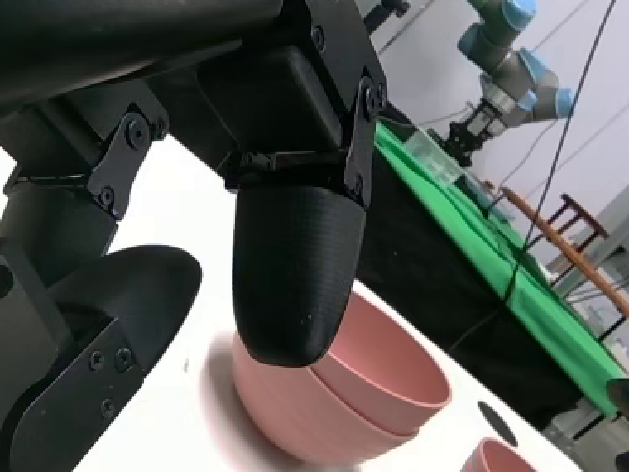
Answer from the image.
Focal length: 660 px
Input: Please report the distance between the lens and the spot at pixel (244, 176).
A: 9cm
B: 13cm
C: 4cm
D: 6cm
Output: B
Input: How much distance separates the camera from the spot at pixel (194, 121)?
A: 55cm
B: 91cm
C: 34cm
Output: B
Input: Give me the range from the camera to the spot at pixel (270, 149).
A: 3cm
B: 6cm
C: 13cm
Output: C
